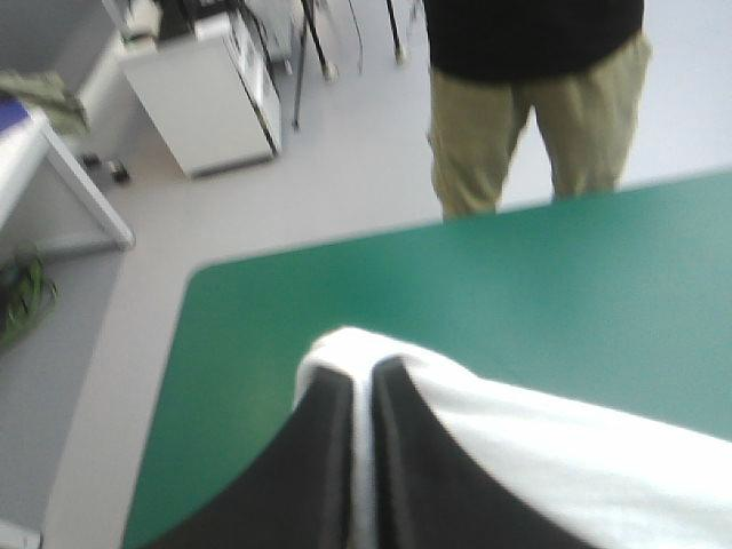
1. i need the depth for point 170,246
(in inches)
83.7
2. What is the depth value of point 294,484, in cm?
7.2
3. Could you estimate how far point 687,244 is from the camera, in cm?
64.4
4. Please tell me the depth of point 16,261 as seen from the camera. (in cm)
215.0
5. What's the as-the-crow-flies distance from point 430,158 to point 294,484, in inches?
82.4
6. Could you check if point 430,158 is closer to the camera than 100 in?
yes
